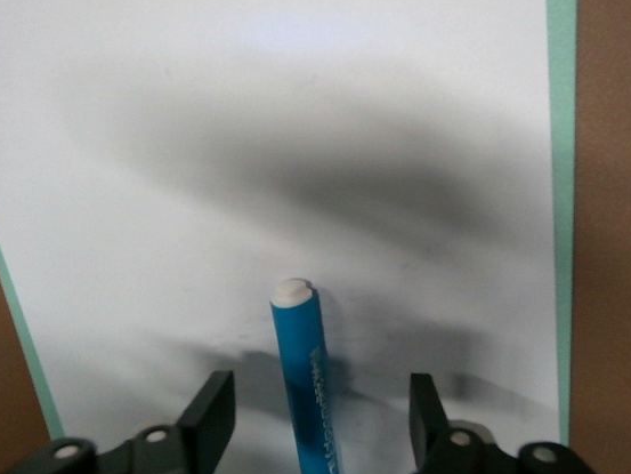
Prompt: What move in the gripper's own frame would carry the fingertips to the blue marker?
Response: Left 7 mm, then up 6 mm, then back 2 mm

